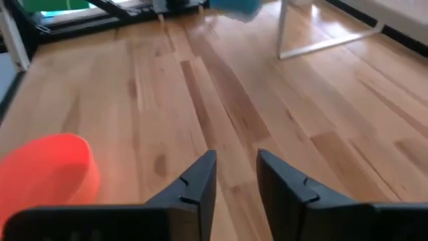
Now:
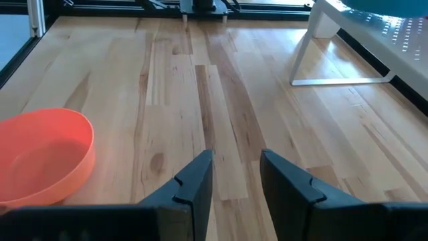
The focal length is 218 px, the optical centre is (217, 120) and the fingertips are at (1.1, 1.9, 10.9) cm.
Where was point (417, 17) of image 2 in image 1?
out of view
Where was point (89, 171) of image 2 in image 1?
[96, 187]
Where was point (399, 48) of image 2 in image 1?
out of view
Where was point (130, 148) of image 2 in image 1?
[131, 157]
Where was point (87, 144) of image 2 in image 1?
[87, 163]
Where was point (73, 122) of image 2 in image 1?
[70, 144]
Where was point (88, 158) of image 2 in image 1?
[91, 175]
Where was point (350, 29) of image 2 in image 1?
out of view
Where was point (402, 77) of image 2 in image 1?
[391, 25]
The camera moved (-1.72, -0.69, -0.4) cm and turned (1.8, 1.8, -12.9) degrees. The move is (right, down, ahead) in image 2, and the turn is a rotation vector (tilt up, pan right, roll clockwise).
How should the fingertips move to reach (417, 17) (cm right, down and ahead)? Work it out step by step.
Same point in image 1: out of view, so can't triangulate
Depth by eye ≈ 22.4 cm
Right of the camera ≈ 20.7 cm
Down from the camera ≈ -10.8 cm
From the fingertips = (right, down, depth) − fingertips = (20.7, -10.8, 22.4) − (1.1, 1.9, 10.9) = (19.6, -12.7, 11.5) cm
Between the fingers? no
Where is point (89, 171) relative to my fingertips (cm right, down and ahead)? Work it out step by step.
Same point in image 1: (96, 187)
Lens distortion: small, but there's too little parallax to triangulate reliably
Depth by eye ≈ 24.9 cm
Right of the camera ≈ -14.8 cm
Down from the camera ≈ 5.8 cm
From the fingertips = (right, down, depth) − fingertips = (-14.8, 5.8, 24.9) − (1.1, 1.9, 10.9) = (-15.9, 3.9, 14.0) cm
Between the fingers? no
